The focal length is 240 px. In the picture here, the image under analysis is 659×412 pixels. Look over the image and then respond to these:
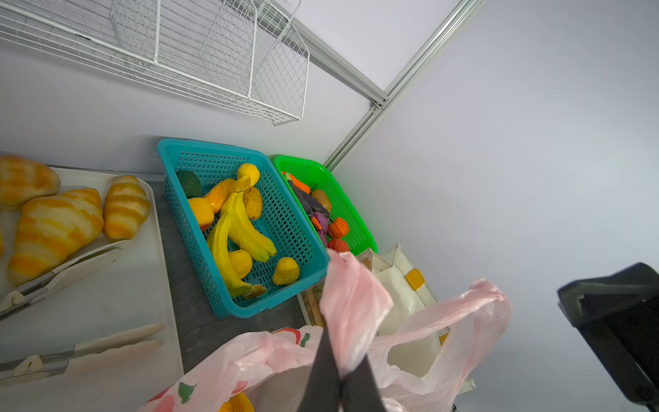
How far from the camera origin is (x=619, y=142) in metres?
0.513

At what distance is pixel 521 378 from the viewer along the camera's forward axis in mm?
623

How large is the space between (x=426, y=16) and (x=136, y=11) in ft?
2.049

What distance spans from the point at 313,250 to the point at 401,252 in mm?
202

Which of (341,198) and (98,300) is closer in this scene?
(98,300)

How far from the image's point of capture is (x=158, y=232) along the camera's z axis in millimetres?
448

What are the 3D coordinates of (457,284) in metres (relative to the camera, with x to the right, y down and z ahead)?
(0.372, 0.213, 0.701)

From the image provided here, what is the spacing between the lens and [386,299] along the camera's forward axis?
0.258 ft

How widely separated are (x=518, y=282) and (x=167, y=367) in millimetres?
769

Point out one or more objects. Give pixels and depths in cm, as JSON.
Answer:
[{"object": "teal basket", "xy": [173, 151], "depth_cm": 47.7}, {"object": "white tray", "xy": [98, 304], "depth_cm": 34.8}]

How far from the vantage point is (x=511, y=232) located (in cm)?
62.8

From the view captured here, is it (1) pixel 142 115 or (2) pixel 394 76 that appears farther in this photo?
(2) pixel 394 76

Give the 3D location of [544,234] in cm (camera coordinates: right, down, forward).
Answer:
(53.5, 6.5, 59.1)

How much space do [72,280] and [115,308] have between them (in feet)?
0.207

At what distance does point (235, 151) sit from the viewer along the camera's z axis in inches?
23.08

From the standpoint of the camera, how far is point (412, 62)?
2.368 ft

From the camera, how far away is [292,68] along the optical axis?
53.0 cm

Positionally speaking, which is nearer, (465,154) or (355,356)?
(355,356)
